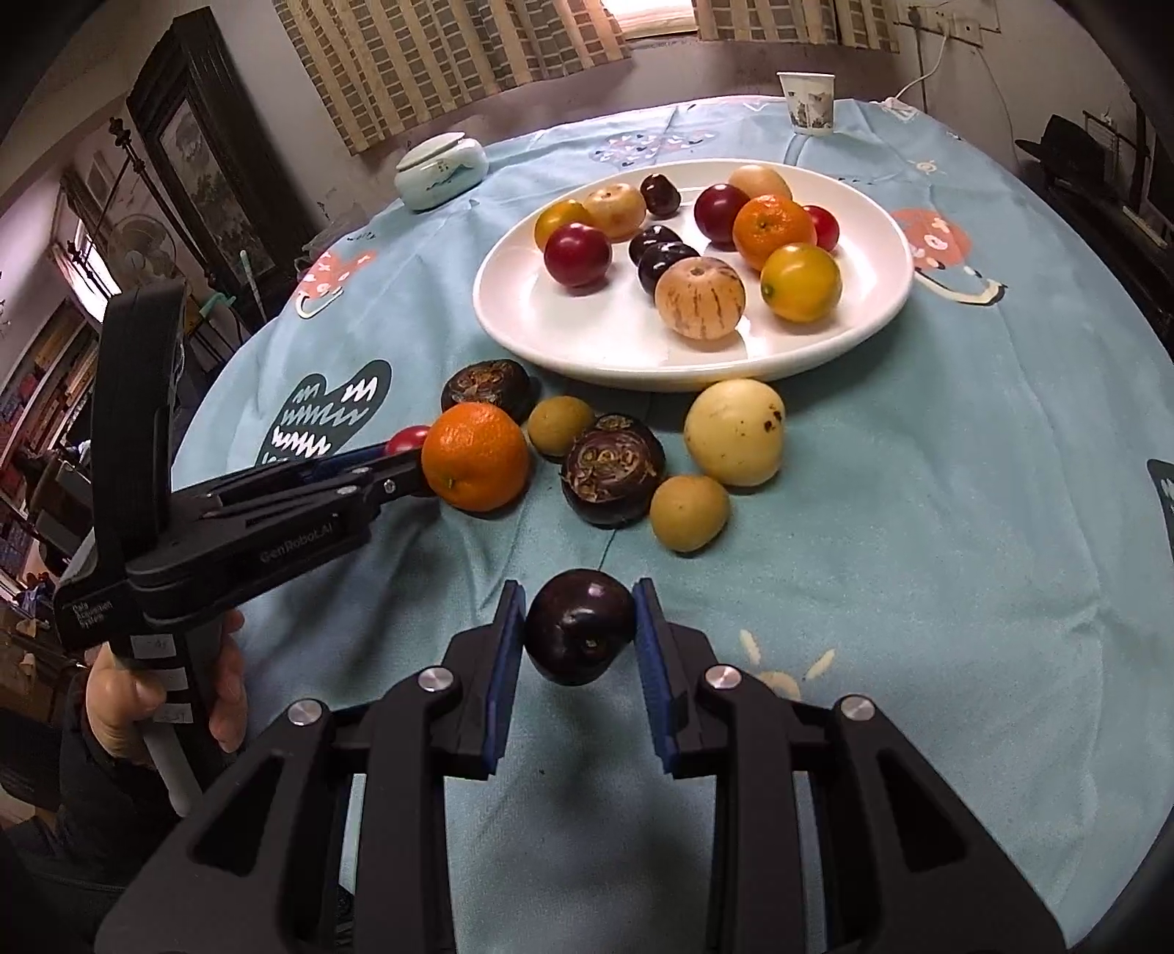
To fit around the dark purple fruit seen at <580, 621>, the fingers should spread 0.031 m.
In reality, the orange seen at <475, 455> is 0.044 m wide.
